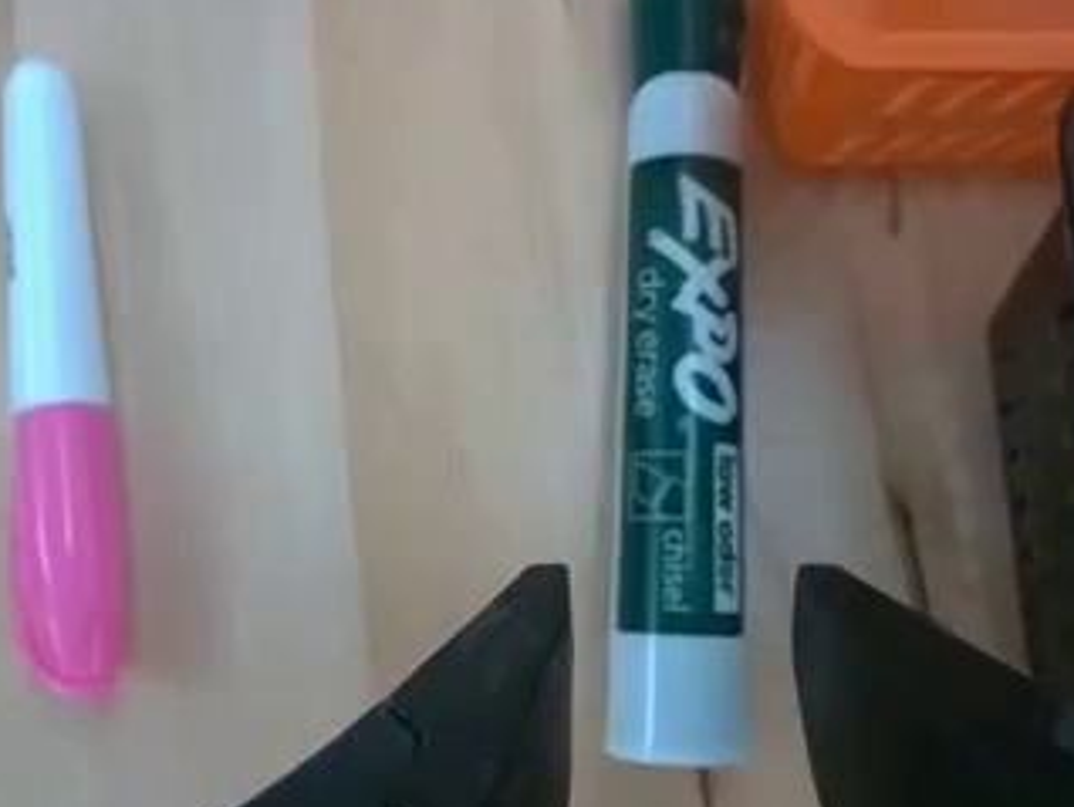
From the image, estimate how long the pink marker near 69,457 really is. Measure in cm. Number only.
8.7
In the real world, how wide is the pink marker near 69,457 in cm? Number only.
1.2
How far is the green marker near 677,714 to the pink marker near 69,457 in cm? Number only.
8.5
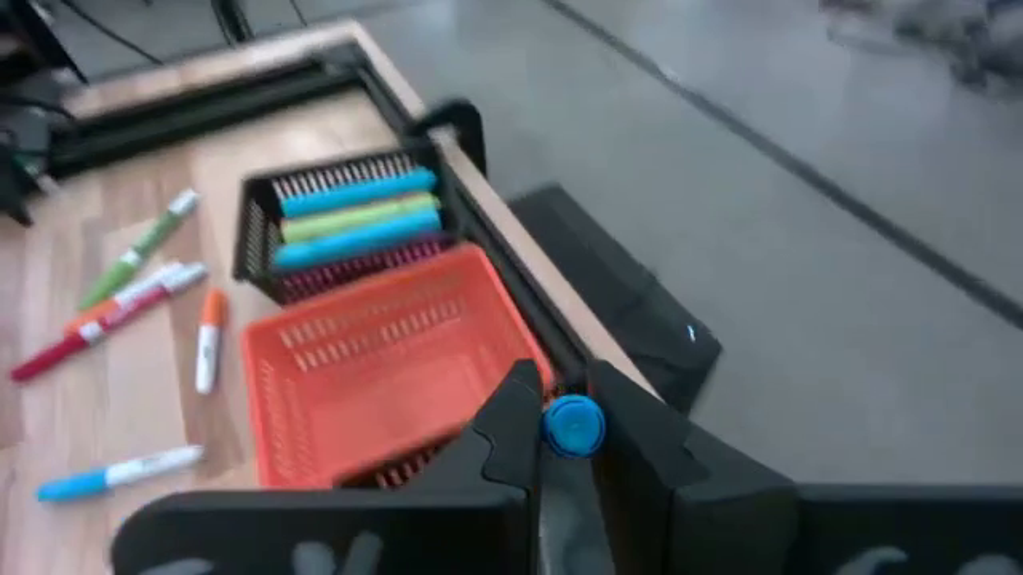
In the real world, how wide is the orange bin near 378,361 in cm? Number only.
15.2
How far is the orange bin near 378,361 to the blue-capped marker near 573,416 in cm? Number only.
28.2
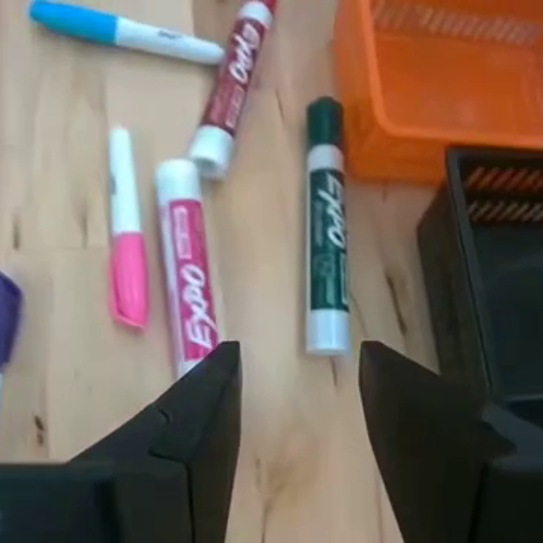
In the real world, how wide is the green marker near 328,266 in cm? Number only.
1.6
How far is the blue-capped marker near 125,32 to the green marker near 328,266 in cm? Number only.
14.1
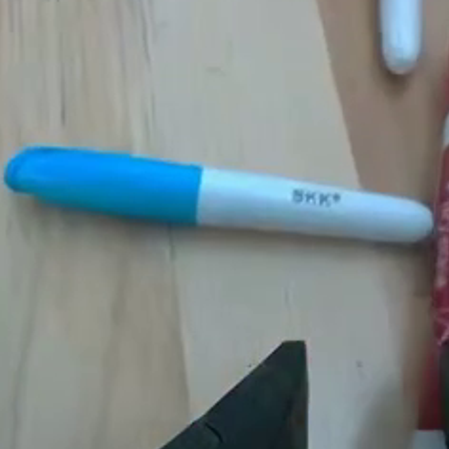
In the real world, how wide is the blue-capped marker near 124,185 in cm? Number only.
1.1
